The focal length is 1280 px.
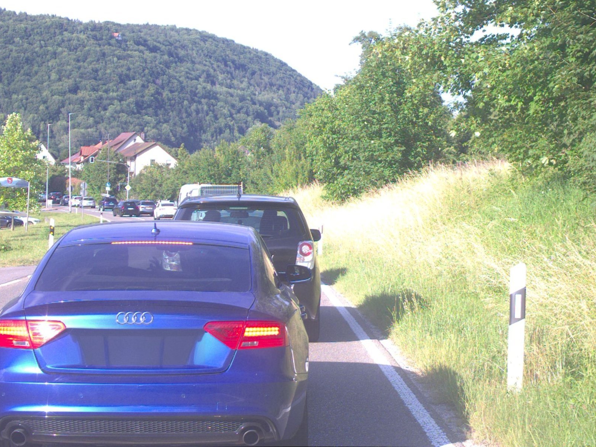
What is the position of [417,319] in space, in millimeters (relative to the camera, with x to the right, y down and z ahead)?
(1339, 1074, 14381)

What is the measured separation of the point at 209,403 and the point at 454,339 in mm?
6512

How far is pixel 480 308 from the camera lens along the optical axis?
52.5 ft

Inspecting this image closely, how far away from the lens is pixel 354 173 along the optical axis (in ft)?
215

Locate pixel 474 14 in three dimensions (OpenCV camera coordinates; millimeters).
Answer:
(3728, -4378, 26912)

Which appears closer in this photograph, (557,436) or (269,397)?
(269,397)

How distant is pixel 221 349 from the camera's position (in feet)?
21.2

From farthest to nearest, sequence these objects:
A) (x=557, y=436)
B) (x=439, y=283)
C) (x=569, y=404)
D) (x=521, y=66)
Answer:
(x=521, y=66) > (x=439, y=283) > (x=569, y=404) > (x=557, y=436)

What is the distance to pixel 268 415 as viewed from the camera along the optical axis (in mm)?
6495

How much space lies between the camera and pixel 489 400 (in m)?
9.11

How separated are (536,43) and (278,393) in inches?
835

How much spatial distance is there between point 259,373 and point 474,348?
569 centimetres

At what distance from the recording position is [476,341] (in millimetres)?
12211

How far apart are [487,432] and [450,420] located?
0.74 metres

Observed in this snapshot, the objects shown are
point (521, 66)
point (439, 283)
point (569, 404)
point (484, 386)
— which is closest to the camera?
point (569, 404)

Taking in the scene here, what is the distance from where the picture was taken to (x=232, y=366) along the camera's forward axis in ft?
21.4

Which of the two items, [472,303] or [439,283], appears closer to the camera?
[472,303]

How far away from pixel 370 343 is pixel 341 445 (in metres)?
5.98

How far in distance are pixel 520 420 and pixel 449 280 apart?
11826 mm

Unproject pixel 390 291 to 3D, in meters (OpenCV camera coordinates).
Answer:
(1.39, 1.01, 19.24)

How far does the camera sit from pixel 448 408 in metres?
9.66

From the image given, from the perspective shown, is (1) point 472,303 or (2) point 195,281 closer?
(2) point 195,281

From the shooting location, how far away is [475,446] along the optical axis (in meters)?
8.19
